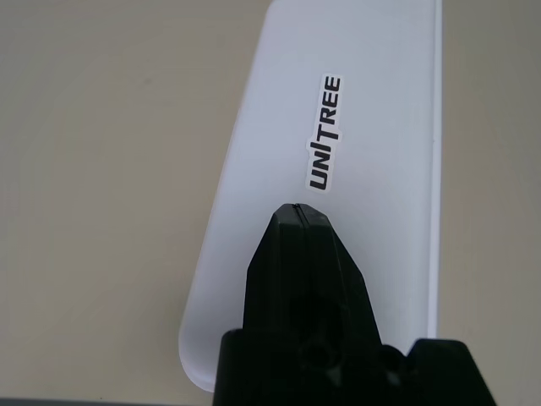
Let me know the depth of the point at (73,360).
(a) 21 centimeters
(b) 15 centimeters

b

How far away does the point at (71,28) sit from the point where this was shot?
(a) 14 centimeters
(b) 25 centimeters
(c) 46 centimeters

b

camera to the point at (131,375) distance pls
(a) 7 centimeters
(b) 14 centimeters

b

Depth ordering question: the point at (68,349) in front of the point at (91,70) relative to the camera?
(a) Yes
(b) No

a

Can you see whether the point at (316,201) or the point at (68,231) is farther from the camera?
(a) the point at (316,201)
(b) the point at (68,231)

b

